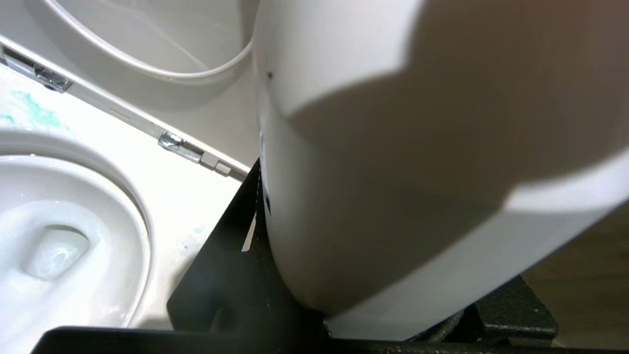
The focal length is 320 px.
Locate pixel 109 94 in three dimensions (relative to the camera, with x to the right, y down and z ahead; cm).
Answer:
(-23.8, -9.7, 36.3)

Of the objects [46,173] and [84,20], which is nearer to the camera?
[84,20]

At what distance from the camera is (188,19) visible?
0.28m

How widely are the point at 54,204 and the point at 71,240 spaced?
61 millimetres

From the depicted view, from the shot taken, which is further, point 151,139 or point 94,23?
point 151,139

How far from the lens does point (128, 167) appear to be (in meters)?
0.40

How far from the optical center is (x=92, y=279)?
1.423ft

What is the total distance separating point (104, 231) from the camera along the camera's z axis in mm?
449

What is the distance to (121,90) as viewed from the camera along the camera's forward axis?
35.5 cm

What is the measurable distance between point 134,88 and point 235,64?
5.31 inches

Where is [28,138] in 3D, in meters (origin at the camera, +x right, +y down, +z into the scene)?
(-0.331, -0.046, 0.362)

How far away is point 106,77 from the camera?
1.137 ft

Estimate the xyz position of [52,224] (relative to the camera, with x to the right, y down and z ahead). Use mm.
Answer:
(-375, 67, 448)

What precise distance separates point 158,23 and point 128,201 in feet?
0.74

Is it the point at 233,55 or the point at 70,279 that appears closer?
the point at 233,55

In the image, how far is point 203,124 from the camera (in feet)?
1.21

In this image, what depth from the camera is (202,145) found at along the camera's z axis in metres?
0.40

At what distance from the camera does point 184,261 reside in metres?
0.39

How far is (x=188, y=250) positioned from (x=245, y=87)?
21.7 centimetres

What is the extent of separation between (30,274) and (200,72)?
0.38m

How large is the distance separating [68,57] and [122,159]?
0.403ft
